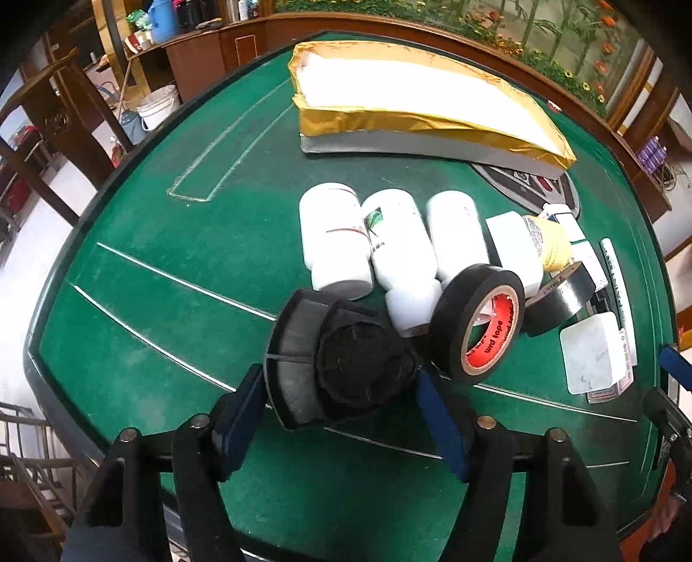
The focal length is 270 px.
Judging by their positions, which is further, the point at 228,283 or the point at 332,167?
the point at 332,167

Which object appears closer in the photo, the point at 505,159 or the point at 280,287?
the point at 280,287

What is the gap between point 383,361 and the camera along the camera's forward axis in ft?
0.37

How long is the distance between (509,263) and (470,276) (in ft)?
0.15

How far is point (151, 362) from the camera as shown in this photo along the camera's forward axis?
0.418 ft

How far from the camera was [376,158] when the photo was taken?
0.649 feet

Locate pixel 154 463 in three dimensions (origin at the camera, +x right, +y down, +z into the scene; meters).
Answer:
(-0.061, 0.054, 0.057)

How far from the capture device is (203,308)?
142mm

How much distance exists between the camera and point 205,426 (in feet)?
0.23

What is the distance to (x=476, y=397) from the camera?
5.13 inches

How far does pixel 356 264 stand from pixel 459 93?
28.8cm

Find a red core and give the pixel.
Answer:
(480, 322)

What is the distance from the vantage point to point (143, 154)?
19.5 centimetres

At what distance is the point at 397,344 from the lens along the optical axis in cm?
11.5

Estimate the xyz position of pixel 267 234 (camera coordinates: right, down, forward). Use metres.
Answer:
(-0.048, -0.041, 0.163)

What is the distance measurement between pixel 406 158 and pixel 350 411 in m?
0.20

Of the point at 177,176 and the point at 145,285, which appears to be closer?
the point at 145,285

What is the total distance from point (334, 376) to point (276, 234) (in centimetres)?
10.0
